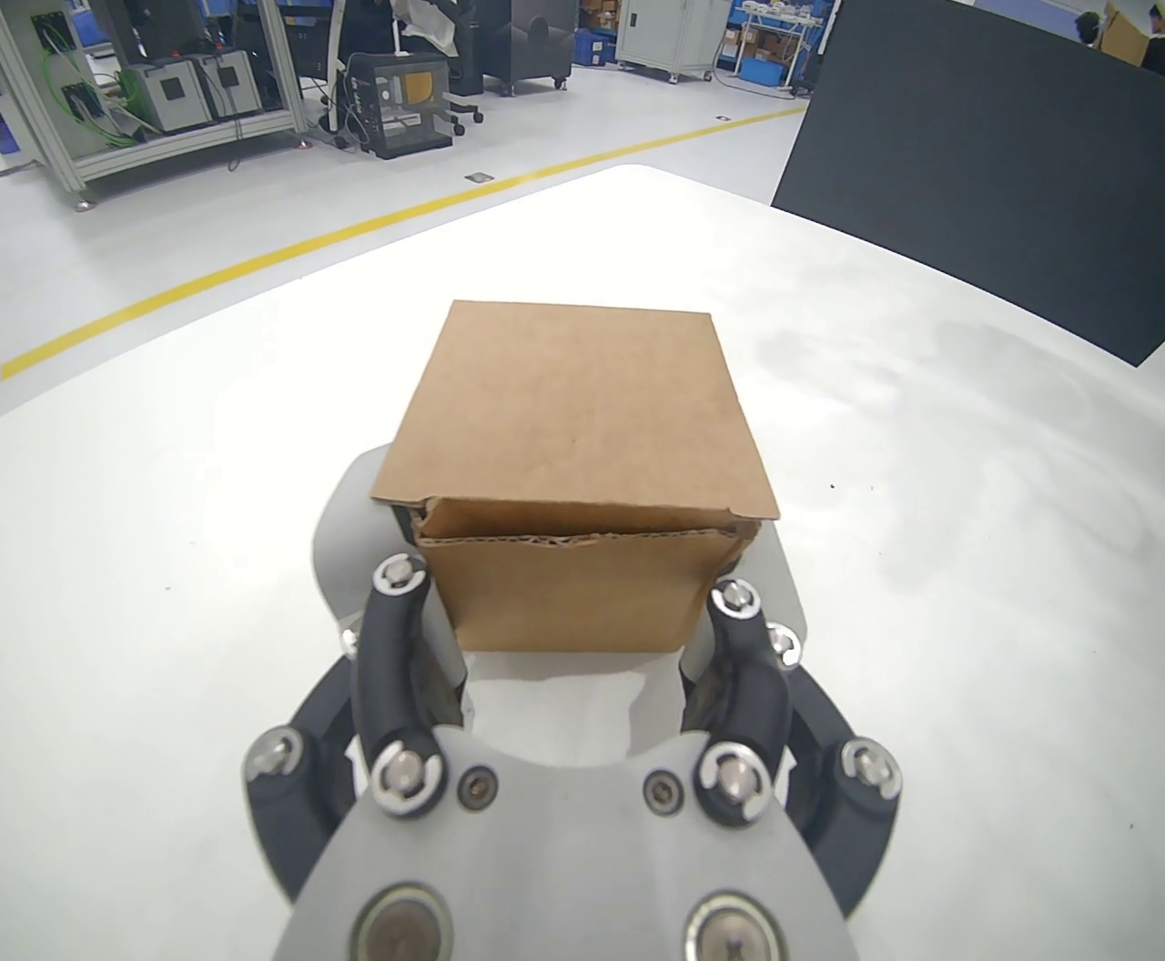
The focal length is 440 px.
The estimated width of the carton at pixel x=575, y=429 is 8.6 cm.
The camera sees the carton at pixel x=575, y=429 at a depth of 10.5 cm.
